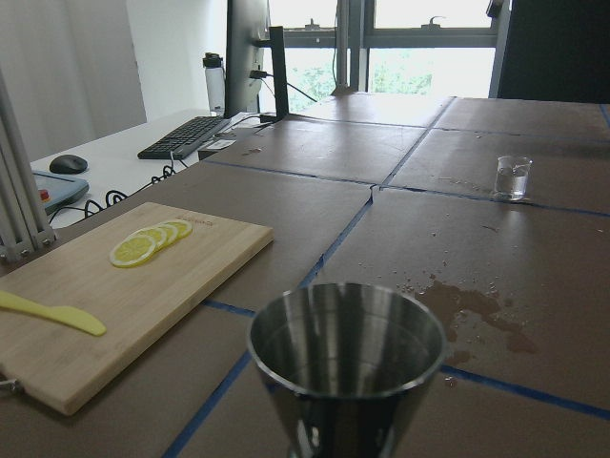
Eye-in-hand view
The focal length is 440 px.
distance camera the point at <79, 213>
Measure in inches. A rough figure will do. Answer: 38 inches.
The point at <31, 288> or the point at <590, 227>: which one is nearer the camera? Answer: The point at <31, 288> sits closer.
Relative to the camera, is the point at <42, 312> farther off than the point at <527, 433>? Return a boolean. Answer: true
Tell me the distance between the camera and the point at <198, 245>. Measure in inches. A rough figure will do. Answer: Around 23 inches.
